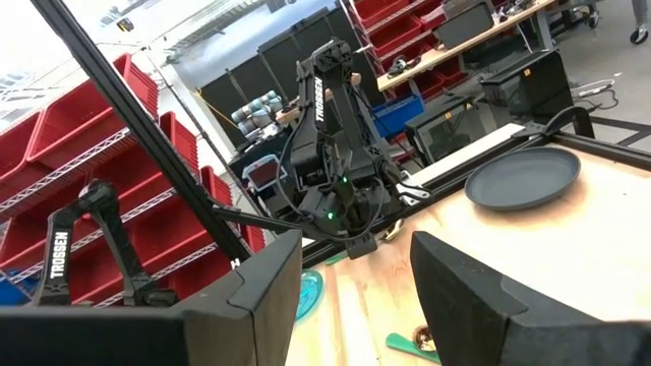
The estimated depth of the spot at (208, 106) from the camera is 4.62 metres.
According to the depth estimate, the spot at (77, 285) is 1.85 metres from the camera.
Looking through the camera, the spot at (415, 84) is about 3.19 metres away.
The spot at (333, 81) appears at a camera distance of 0.67 metres.
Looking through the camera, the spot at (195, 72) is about 4.54 metres away.
